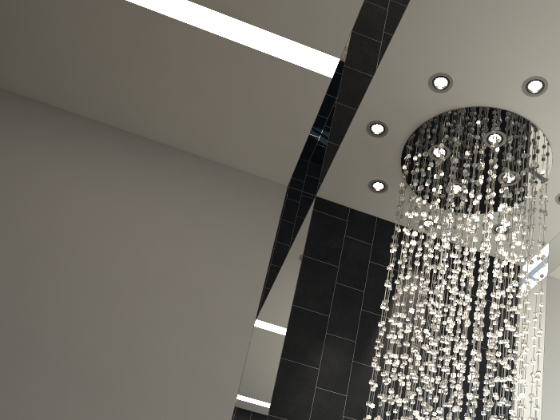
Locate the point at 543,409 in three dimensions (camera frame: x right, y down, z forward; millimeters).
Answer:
(2573, 1884, 6397)

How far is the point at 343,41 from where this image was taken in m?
5.74

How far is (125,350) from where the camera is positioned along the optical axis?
572 cm

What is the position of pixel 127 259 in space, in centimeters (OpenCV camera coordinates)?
(-134, 43, 622)

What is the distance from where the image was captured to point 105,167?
671 cm

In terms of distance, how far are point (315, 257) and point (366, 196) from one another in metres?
0.81

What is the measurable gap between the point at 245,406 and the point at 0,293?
2.21 metres

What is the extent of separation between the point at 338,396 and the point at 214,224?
199 cm

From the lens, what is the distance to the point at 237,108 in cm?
649

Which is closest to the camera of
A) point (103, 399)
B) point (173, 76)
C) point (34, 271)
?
point (103, 399)

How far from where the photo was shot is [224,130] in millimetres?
6727

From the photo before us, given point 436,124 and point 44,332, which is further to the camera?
point 436,124

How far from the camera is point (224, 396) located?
5.68 meters

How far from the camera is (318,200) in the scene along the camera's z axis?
7.13 meters

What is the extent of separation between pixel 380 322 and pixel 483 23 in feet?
7.37

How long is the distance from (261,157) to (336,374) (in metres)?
2.19

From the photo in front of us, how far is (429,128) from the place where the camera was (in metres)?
6.19

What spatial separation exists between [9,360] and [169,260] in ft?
5.35

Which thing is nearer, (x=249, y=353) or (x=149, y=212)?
(x=249, y=353)

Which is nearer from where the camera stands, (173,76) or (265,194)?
(173,76)

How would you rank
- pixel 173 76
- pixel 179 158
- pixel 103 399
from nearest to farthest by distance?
1. pixel 103 399
2. pixel 173 76
3. pixel 179 158

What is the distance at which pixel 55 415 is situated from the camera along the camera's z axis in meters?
5.25

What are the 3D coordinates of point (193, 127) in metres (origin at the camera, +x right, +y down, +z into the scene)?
(-0.79, -0.72, 6.78)
